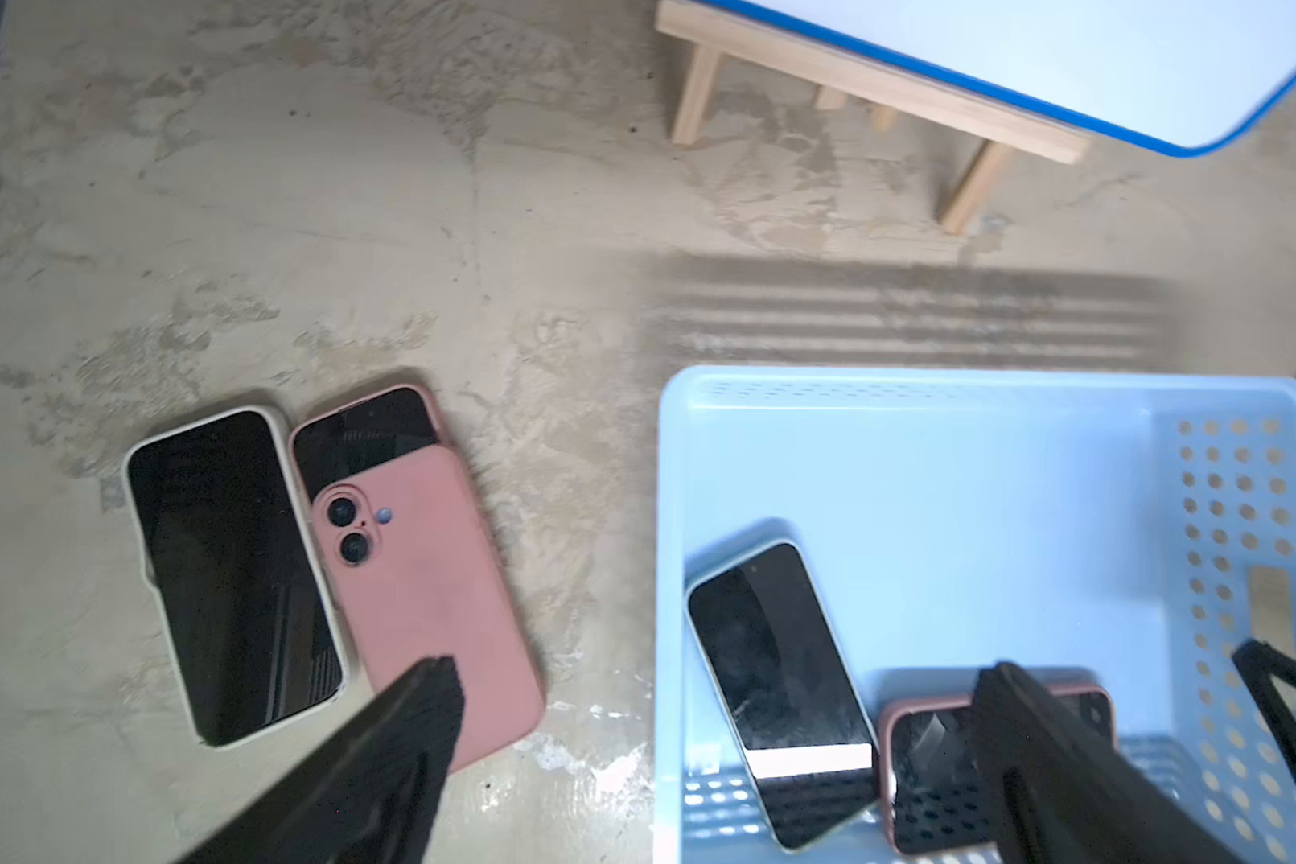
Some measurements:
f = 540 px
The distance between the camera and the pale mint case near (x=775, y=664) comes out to 0.296 m.
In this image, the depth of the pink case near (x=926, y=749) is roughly 0.302 m.
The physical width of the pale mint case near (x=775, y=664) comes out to 0.069 m.
